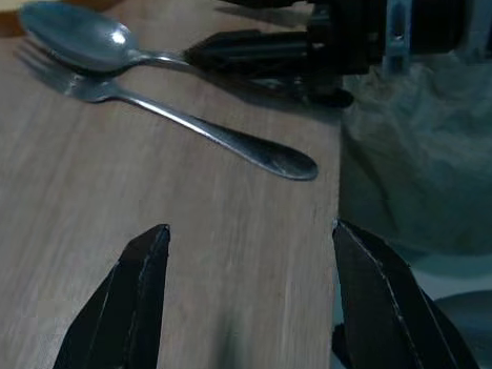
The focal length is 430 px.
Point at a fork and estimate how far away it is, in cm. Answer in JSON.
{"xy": [95, 88], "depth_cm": 22.7}
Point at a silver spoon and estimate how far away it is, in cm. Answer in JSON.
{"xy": [93, 41], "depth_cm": 22.7}
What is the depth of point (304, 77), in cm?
22.1
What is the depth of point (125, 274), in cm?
8.2
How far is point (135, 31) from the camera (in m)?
0.25
